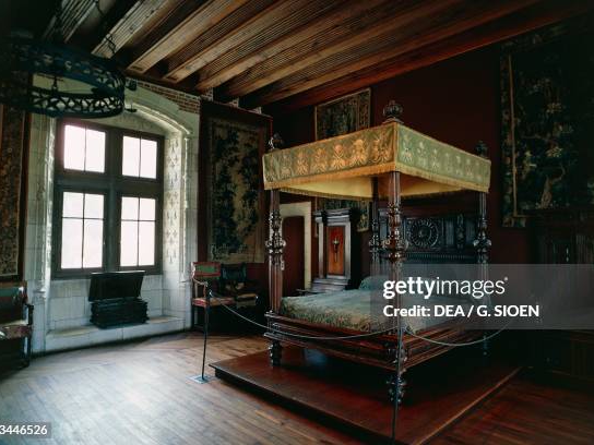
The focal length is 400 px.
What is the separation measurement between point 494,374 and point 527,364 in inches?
21.4

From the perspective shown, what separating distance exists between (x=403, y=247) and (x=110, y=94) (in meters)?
2.47

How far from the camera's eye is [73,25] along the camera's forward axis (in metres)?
4.48

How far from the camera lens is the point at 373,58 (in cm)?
537

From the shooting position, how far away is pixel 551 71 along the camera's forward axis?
4218 mm

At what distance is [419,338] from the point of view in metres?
3.15

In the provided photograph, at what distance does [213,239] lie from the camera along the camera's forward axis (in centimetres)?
669

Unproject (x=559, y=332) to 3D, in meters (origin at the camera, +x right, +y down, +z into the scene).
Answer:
(2.54, 1.06, 3.76)

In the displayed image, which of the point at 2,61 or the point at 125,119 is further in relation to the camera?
the point at 125,119

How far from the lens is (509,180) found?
4537 mm

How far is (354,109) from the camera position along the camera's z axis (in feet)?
20.6

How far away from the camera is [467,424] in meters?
2.93

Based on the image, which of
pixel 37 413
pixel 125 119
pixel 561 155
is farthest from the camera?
pixel 125 119

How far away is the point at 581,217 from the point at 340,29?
11.0ft

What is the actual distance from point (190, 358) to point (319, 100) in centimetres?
455

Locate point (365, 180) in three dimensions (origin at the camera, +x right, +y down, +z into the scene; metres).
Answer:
(0.81, -0.50, 4.68)

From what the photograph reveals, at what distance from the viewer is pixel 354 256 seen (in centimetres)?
607

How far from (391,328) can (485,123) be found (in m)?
3.08

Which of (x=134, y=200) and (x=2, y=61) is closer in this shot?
(x=2, y=61)

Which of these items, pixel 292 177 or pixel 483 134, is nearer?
pixel 292 177

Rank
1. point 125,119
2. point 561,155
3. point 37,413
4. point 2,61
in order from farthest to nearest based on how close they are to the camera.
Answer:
point 125,119 → point 561,155 → point 37,413 → point 2,61

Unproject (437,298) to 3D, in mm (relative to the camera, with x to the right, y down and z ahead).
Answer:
(1532, 828, 4283)

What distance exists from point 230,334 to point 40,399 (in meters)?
2.79
